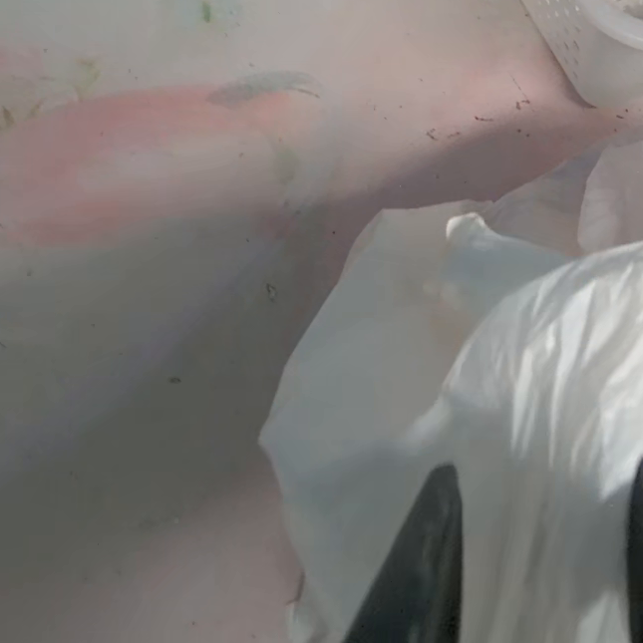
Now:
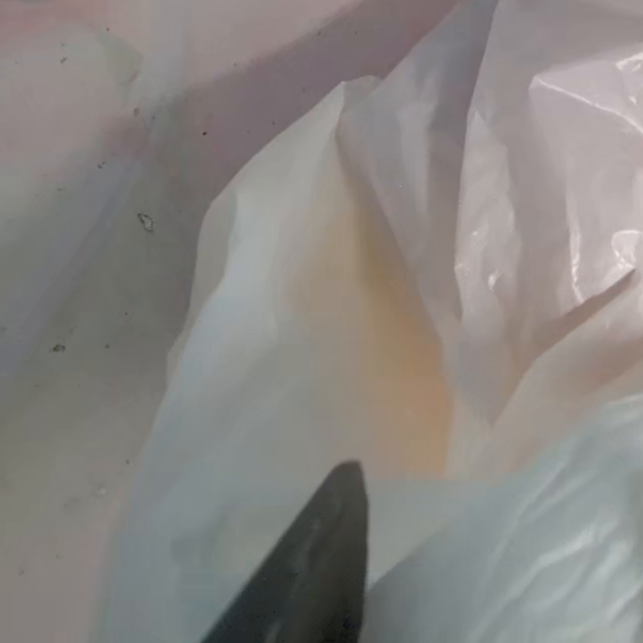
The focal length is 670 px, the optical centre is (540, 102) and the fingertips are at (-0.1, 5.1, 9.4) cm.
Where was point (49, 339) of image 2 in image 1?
[169, 370]
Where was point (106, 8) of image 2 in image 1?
[282, 124]
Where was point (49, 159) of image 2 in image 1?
[210, 225]
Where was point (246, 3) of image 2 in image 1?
[386, 143]
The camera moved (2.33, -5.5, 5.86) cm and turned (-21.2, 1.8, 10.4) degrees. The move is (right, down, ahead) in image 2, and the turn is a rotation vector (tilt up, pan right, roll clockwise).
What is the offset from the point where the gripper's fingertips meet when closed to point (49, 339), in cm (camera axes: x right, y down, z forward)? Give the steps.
Match in image 1: (169, 370)
Lens distortion: small
Corrected for the turn = (169, 370) rotated by (21.2, -1.8, -10.4) degrees = (205, 171)
Parallax in y = 171 − 339 = -168 px
Pixels from centre = 171 − 102 = 69 px
Depth = (focal length × move down − pixels from centre × move ahead) ÷ parallax = (670 × (-5.5) − 69 × 5.86) ÷ (-168) = (-3685 − 404.34) ÷ (-168) = -4089.34 ÷ (-168) = 24.3 cm
Right of the camera ≈ -17.8 cm
Down from the camera ≈ 7.9 cm
From the fingertips = (right, down, depth) − fingertips = (-17.8, 7.9, 24.3) − (-0.1, 5.1, 9.4) = (-17.7, 2.8, 14.9) cm
Would the fingertips close on that exact spot? no
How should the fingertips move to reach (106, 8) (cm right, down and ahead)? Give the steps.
Match in image 1: (282, 124)
Lens distortion: small
Corrected for the turn = (282, 124) rotated by (21.2, -1.8, -10.4) degrees = (230, -80)
Parallax in x = 230 − 106 = 124 px
Pixels from centre = 230 − 540 = -310 px
Depth = (focal length × move right − pixels from centre × move ahead) ÷ parallax = (670 × 2.33 − (-310) × 5.86) ÷ 124 = (1561.1 − (-1816.6)) ÷ 124 = 3377.7 ÷ 124 = 27.2 cm
Right of the camera ≈ -17.5 cm
Down from the camera ≈ -3.7 cm
From the fingertips = (right, down, depth) − fingertips = (-17.5, -3.7, 27.2) − (-0.1, 5.1, 9.4) = (-17.4, -8.8, 17.8) cm
Would the fingertips close on that exact spot? no
